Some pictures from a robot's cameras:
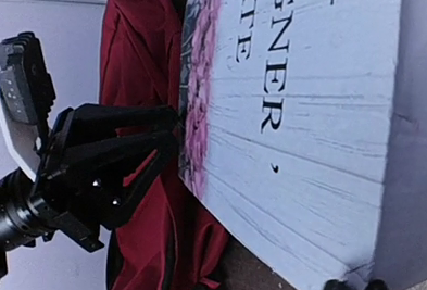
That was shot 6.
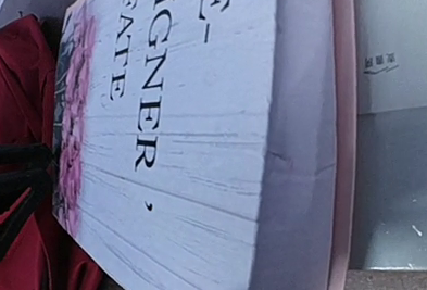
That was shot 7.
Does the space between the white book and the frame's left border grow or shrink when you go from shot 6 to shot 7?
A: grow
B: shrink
B
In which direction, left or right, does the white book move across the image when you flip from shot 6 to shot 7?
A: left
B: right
A
